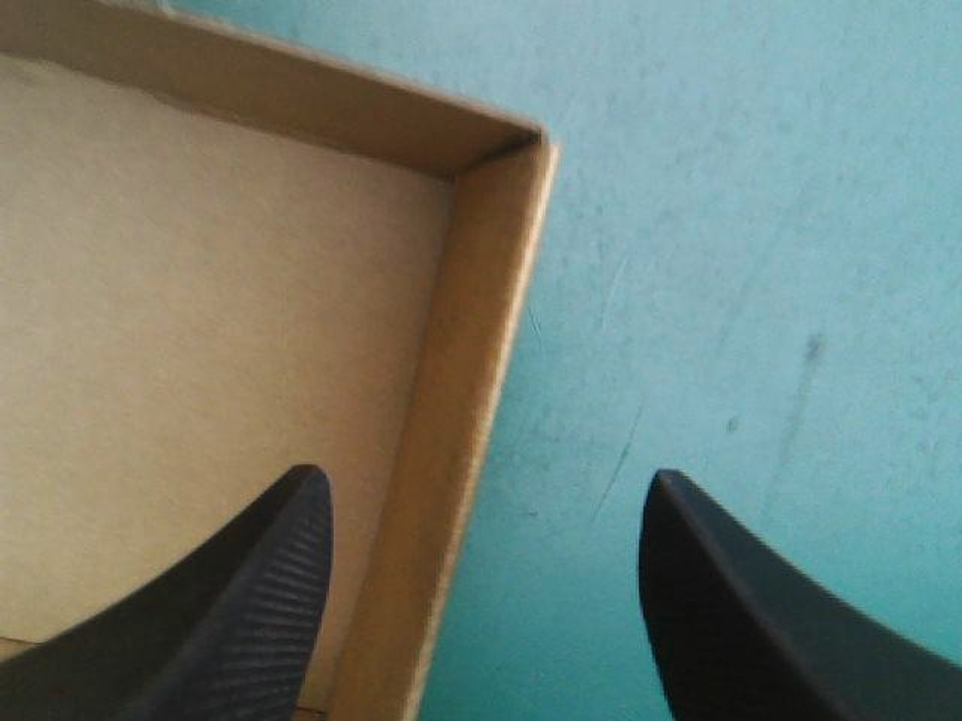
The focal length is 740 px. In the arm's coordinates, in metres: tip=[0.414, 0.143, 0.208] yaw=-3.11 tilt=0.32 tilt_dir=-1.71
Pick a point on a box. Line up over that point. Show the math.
Box: pixel (268, 244)
Going straight down, the gripper lands at: (473, 457)
Gap right in the image ≈ -0.060 m
Gap up in the image ≈ 0.052 m
Image right, in the arm's axes = (cos(yaw), sin(yaw)) = (cos(-3.11), sin(-3.11)) = (-1.000, -0.032)
Image up, in the arm's axes = (-sin(yaw), cos(yaw)) = (0.032, -1.000)
Move = gap right × image right + gap up × image up = -0.060 × (-1.000, -0.032) + 0.052 × (0.032, -1.000) = (0.062, -0.050) m
Target = tip + move = (0.414, 0.143) + (0.062, -0.050) = (0.476, 0.093) m
Distance to move = √(0.062² + (-0.050)²) = 0.080 m
Lined up to begin with (within 0.02 m)? 0.080 ≥ 0.02, so no
